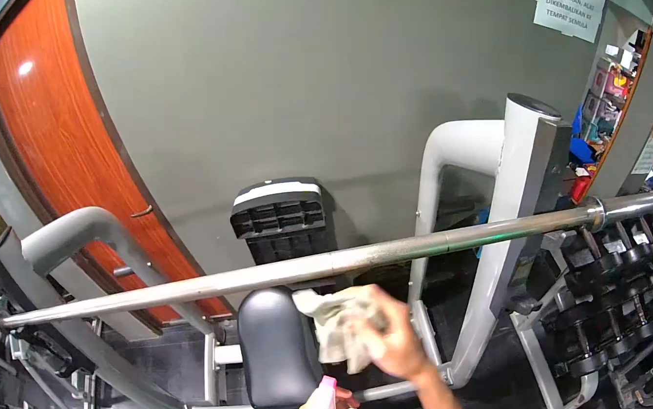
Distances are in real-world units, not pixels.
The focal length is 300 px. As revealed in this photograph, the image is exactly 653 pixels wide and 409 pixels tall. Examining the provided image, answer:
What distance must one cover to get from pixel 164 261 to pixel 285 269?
0.980 meters

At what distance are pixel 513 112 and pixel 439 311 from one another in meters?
1.421

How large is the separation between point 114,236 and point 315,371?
91.2 cm

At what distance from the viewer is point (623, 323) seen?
2.274 feet

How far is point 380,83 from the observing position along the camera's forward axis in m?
0.845

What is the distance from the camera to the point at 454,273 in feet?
4.409

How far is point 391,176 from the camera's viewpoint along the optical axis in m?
0.986

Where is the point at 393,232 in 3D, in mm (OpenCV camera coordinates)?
(273, 115, 1198)

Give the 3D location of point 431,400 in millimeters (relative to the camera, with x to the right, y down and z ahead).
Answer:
(121, 238, 291)

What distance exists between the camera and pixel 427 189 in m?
0.959

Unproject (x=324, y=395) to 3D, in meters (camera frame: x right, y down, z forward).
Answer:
(-0.010, 0.212, 0.288)

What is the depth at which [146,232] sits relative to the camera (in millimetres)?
1027

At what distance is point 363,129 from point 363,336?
0.705 meters

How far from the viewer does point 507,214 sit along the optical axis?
1.521ft

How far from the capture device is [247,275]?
378mm

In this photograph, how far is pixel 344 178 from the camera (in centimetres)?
97.5
